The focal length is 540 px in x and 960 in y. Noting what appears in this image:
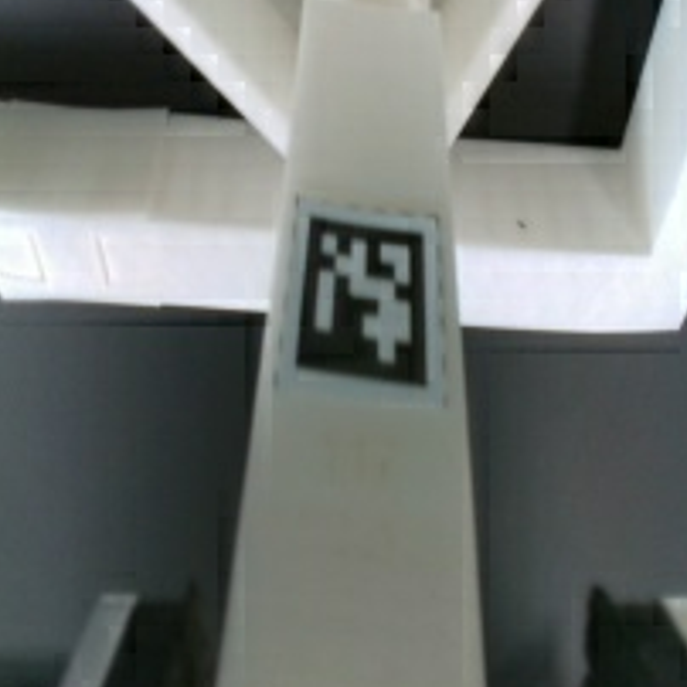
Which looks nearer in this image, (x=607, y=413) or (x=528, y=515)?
(x=607, y=413)

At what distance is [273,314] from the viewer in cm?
8.5

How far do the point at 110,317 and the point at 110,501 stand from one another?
0.082 metres

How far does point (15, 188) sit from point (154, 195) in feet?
0.134

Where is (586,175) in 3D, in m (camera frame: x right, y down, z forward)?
(0.081, -0.032, 0.178)

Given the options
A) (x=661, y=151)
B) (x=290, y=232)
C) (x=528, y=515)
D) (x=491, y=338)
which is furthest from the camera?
(x=528, y=515)

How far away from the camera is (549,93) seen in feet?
0.575

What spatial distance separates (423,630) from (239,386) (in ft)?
0.615

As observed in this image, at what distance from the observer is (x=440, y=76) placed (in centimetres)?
11.2

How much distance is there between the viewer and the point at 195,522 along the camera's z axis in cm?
29.3

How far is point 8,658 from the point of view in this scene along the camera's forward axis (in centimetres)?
36.8

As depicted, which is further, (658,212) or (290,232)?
(658,212)

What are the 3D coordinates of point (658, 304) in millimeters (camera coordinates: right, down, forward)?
(102, -7, 172)

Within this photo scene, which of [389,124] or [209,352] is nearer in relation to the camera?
[389,124]

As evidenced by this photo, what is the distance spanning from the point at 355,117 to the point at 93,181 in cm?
10.0

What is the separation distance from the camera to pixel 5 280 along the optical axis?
17.2 centimetres

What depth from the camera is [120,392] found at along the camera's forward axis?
0.247m

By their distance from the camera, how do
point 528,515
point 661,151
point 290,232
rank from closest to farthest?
point 290,232, point 661,151, point 528,515

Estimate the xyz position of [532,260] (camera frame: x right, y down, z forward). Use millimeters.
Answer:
(58, -14, 165)

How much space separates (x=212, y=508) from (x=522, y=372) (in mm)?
162

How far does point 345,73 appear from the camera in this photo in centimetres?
11.1

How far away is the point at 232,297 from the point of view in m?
0.174

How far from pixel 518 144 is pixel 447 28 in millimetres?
48
